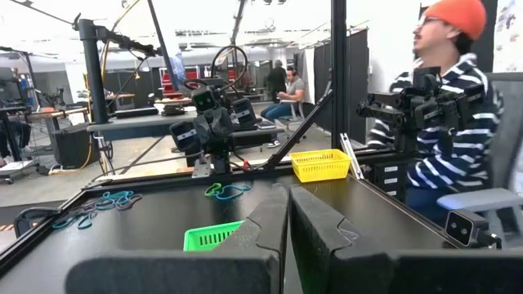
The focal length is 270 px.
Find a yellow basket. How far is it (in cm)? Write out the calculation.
Location: (322, 164)
Edge pixels: (294, 168), (350, 162)
Size in the image = √((350 − 294)² + (168 − 162)²) = 56 px
True size ≈ 15.3 cm
Distance = focal length × true size ÷ size in the image = 270 × 15.3 ÷ 56 = 73.8 cm
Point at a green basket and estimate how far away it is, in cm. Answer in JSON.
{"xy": [202, 239], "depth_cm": 40.4}
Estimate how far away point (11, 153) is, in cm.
369.5
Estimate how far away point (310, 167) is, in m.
0.704
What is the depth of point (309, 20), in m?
4.212
